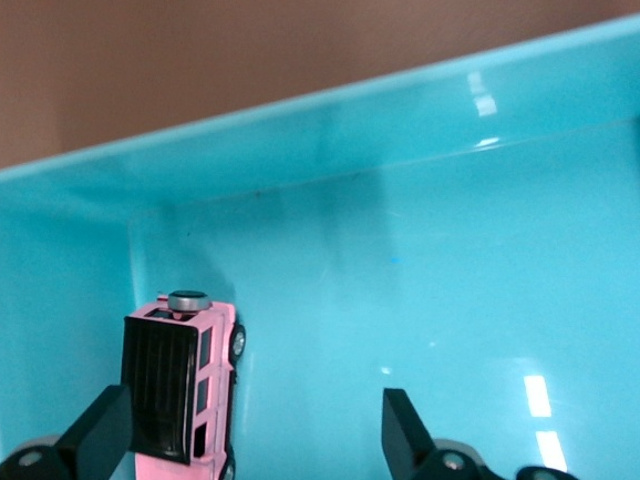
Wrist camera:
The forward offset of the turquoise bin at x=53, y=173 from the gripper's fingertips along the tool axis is 0.037 metres.
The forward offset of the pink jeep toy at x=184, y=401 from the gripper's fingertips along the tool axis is 0.033 metres.
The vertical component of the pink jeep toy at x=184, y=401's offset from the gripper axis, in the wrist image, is 0.019 metres down.
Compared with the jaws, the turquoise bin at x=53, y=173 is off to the left.
